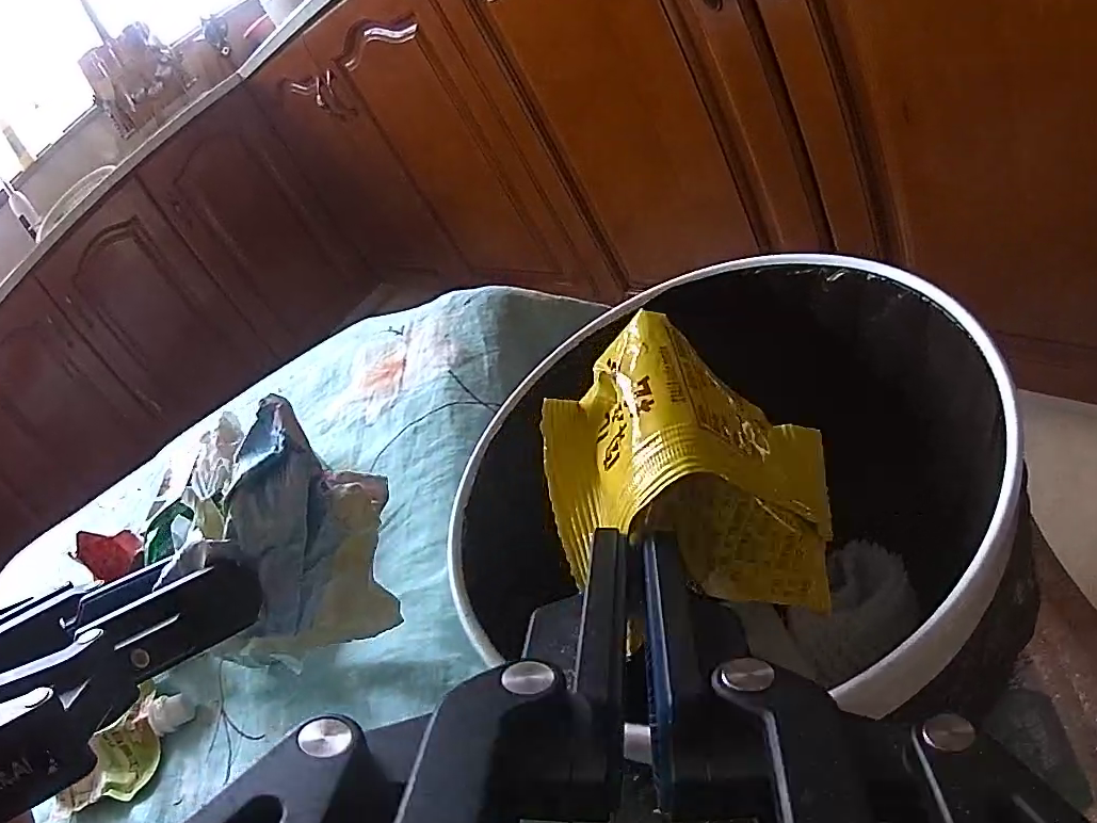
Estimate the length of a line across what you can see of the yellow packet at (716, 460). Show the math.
True span ~ 6.5 cm
Opposite edges: (542, 439), (824, 474)
Apparent span = sqrt((824 - 542)**2 + (474 - 439)**2) = 284 px
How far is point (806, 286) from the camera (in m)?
0.262
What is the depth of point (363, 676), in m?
0.217
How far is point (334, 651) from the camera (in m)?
0.232
